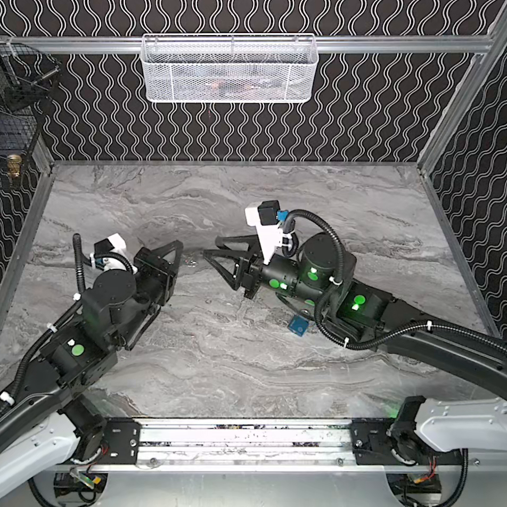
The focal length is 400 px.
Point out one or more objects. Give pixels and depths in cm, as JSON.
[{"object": "aluminium base rail", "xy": [132, 444], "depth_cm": 75.4}, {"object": "white wire basket", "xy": [227, 68], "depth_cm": 61.5}]
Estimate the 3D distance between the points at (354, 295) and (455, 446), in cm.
28.0
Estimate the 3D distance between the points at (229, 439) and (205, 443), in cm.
4.8
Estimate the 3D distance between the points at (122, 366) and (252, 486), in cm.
34.5
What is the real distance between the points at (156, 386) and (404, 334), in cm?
53.0
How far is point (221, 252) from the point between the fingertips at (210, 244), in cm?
4.6
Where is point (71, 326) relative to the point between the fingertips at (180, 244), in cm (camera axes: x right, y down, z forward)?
-14.3, 10.2, -15.0
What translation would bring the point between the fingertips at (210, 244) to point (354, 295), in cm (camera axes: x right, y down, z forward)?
21.1, 6.5, -8.8
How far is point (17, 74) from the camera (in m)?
1.008
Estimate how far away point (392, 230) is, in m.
1.074
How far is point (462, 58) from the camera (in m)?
0.993
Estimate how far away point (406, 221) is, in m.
1.092
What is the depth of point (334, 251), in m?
0.483
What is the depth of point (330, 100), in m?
1.096
